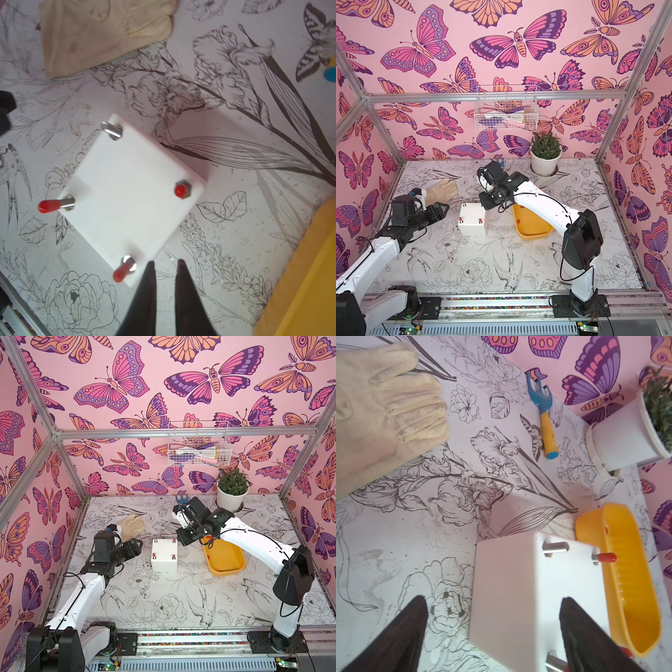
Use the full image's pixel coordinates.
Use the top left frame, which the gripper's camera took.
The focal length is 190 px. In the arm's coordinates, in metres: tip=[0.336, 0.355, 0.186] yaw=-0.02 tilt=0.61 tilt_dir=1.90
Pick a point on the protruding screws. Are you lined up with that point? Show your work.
Protruding screws: at (180, 190)
Where the gripper would land if it went straight down: (194, 218)
Offset right in the picture ≈ 0.001 m
Offset up in the picture ≈ 0.038 m
Picture right, in the arm's axes = (cos(yaw), sin(yaw)) = (cos(-0.02), sin(-0.02)) = (1.000, -0.020)
Picture up, in the arm's axes = (-sin(yaw), cos(yaw)) = (0.020, 1.000)
Move = offset right × picture right + offset up × picture up = 0.001 × (1.000, -0.020) + 0.038 × (0.020, 1.000) = (0.002, 0.038) m
Target = tip + move = (0.336, 0.355) + (0.002, 0.038) = (0.338, 0.393) m
Length of the move = √(0.002² + 0.038²) = 0.038 m
Lined up (within 0.02 m)? 0.038 ≥ 0.02, so no
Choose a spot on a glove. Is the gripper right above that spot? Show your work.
Glove: at (104, 32)
Where the gripper would land if it went straight down: (194, 218)
Offset right in the picture ≈ -0.139 m
Offset up in the picture ≈ 0.271 m
Picture right, in the arm's axes = (cos(yaw), sin(yaw)) = (cos(-0.02), sin(-0.02)) = (1.000, -0.020)
Picture up, in the arm's axes = (-sin(yaw), cos(yaw)) = (0.020, 1.000)
Move = offset right × picture right + offset up × picture up = -0.139 × (1.000, -0.020) + 0.271 × (0.020, 1.000) = (-0.134, 0.274) m
Target = tip + move = (0.336, 0.355) + (-0.134, 0.274) = (0.202, 0.629) m
Length of the move = √((-0.134)² + 0.274²) = 0.305 m
Lined up (within 0.02 m)? 0.305 ≥ 0.02, so no
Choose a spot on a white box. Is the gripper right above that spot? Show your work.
White box: at (133, 197)
Where the gripper would land if it went straight down: (194, 218)
Offset right in the picture ≈ -0.045 m
Offset up in the picture ≈ 0.031 m
Picture right, in the arm's axes = (cos(yaw), sin(yaw)) = (cos(-0.02), sin(-0.02)) = (1.000, -0.020)
Picture up, in the arm's axes = (-sin(yaw), cos(yaw)) = (0.020, 1.000)
Move = offset right × picture right + offset up × picture up = -0.045 × (1.000, -0.020) + 0.031 × (0.020, 1.000) = (-0.044, 0.032) m
Target = tip + move = (0.336, 0.355) + (-0.044, 0.032) = (0.292, 0.387) m
Length of the move = √((-0.044)² + 0.032²) = 0.054 m
Lined up (within 0.02 m)? 0.054 ≥ 0.02, so no
